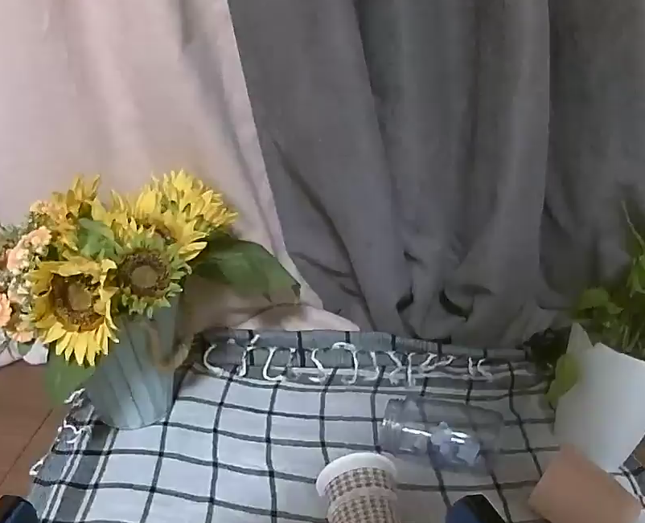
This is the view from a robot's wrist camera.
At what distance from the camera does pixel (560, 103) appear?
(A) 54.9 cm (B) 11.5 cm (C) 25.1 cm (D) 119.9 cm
A
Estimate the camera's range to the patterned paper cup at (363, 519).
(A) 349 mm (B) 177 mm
A
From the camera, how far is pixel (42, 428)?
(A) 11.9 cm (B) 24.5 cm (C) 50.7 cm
C
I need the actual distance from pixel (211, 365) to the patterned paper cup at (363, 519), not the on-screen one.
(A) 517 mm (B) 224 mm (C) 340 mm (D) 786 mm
C
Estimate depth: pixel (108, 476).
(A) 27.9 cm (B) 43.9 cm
B
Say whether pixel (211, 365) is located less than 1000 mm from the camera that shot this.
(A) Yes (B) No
A
